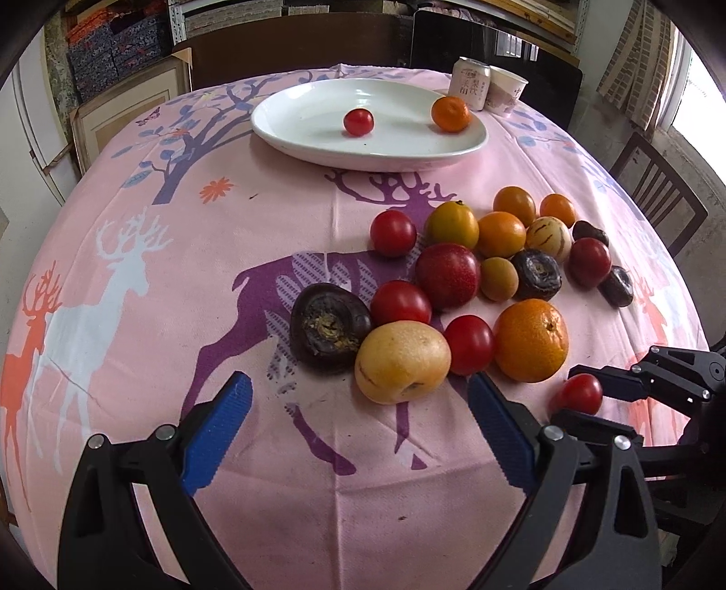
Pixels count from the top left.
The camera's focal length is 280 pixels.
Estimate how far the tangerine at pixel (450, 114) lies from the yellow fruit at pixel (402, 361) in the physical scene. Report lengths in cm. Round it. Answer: Looks like 29 cm.
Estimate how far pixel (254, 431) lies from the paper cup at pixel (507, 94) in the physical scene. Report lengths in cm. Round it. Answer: Looks like 54 cm.
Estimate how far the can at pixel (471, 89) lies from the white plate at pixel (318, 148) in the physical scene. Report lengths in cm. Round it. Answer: Looks like 34 cm.
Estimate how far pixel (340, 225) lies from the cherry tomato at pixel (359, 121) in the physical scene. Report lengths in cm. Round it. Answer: Looks like 13 cm.
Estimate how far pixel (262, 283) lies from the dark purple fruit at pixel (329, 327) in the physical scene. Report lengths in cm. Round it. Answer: Looks like 6 cm.
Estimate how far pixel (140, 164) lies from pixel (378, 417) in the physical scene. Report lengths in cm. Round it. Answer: Looks like 39 cm.
